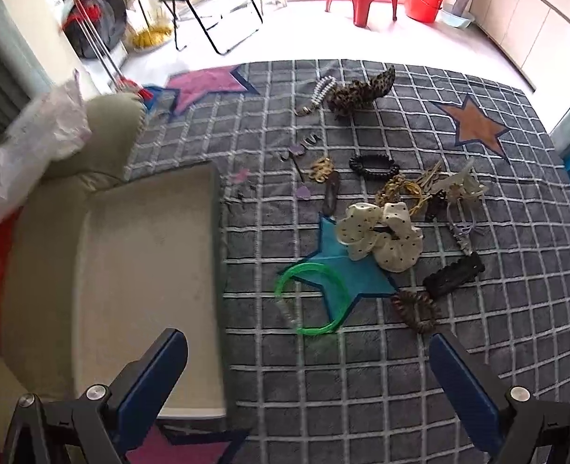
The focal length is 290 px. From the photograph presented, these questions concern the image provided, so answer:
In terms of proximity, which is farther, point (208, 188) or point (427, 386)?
point (208, 188)

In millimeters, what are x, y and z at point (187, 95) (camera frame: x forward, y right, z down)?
(468, -181, -249)

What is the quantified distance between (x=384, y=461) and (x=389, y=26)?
2.189m

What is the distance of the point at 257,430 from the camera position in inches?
9.89

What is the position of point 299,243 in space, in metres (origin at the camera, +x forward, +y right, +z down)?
(0.331, 0.016, 0.013)

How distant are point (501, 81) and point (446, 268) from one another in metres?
1.828

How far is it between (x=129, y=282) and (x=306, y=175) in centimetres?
26.6

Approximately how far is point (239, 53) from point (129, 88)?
670 mm

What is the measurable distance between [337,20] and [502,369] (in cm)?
208.9

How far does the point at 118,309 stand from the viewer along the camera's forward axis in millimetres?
316

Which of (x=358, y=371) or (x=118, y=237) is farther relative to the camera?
(x=118, y=237)

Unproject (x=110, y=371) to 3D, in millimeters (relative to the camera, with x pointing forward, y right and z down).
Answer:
(283, -223, 169)

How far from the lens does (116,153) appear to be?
56.0cm

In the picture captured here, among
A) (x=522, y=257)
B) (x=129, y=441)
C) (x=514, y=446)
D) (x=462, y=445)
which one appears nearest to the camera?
(x=514, y=446)

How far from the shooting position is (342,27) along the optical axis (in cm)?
151.6

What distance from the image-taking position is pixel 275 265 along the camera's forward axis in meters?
0.323

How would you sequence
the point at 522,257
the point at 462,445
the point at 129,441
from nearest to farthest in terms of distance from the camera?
the point at 129,441
the point at 462,445
the point at 522,257

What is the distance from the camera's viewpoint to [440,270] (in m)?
0.296

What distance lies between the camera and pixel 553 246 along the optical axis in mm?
290

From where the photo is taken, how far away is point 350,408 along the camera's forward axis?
252 millimetres

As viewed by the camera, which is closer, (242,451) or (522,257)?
(242,451)

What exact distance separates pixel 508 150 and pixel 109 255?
637 mm

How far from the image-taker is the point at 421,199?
1.097ft
